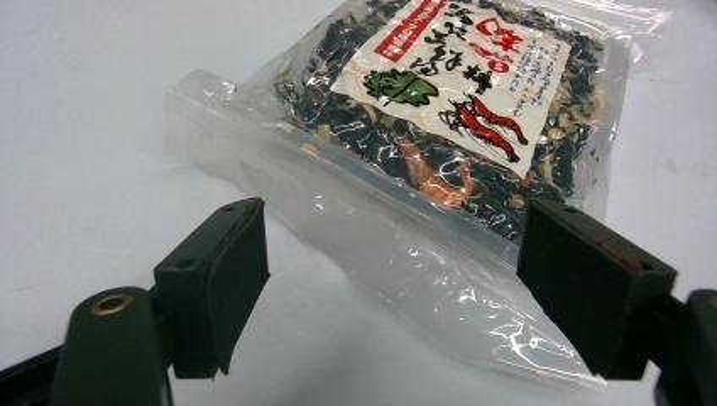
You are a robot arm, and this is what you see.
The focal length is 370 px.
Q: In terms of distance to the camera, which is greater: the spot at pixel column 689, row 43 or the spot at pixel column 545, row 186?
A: spot at pixel column 689, row 43
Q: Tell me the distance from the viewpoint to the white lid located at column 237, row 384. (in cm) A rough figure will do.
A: can't see any white lid
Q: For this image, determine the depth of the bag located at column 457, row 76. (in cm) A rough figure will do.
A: 20
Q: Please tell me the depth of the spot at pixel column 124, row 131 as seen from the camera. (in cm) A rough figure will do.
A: 18
